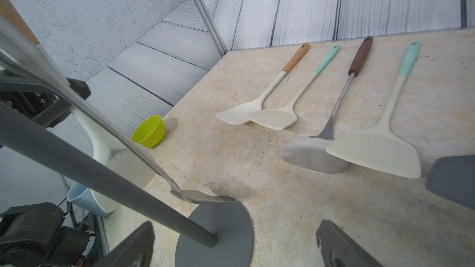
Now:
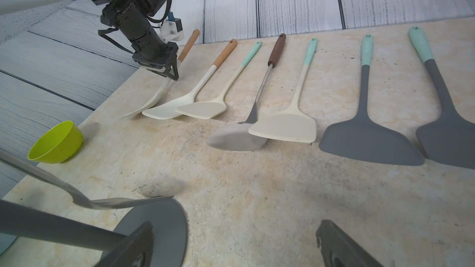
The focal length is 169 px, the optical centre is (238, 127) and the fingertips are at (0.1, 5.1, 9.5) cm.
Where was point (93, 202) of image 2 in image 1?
[185, 196]
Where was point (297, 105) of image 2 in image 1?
[387, 125]
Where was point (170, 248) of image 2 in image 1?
[237, 250]
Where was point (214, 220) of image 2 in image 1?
[281, 236]
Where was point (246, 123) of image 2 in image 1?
[320, 138]
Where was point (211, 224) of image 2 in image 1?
[277, 239]
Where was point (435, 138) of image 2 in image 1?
out of view
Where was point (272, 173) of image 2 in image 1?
[350, 200]
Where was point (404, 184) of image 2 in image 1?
out of view
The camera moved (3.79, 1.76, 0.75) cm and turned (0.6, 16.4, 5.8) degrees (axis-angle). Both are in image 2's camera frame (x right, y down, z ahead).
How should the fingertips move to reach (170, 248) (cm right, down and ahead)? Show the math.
In image 1: (237, 250)
Lens distortion: small
With the camera's turn undone = (237, 250) rotated by (-0.6, -16.4, -5.8) degrees = (200, 259)
Parallax in x = 200 - 170 = 30 px
Pixels from centre = 200 - 238 = -38 px
Depth = (focal length * move right - pixels from centre * move ahead) / parallax = (169 * 3.79 - (-38) * 0.75) / 30 = (640.51 - (-28.5)) / 30 = 669.01 / 30 = 22.3 cm
Right of the camera ~ -9.0 cm
Down from the camera ~ 14.8 cm
From the fingertips = (right, down, depth) - fingertips = (-9.0, 14.8, 22.3) - (0.1, 5.1, 9.5) = (-9.1, 9.7, 12.8) cm
Between the fingers? no
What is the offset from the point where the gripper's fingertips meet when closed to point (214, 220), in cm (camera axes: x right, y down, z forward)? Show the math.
In image 1: (281, 236)
Lens distortion: small
With the camera's turn undone = (281, 236) rotated by (-0.6, -16.4, -5.8) degrees = (242, 232)
Parallax in x = 242 - 214 = 28 px
Pixels from centre = 242 - 238 = 4 px
Depth = (focal length * move right - pixels from centre * move ahead) / parallax = (169 * 3.79 - 4 * 0.75) / 28 = (640.51 - 3) / 28 = 637.51 / 28 = 22.8 cm
Right of the camera ~ -3.2 cm
Down from the camera ~ 11.7 cm
From the fingertips = (right, down, depth) - fingertips = (-3.2, 11.7, 22.8) - (0.1, 5.1, 9.5) = (-3.3, 6.6, 13.3) cm
Between the fingers? no
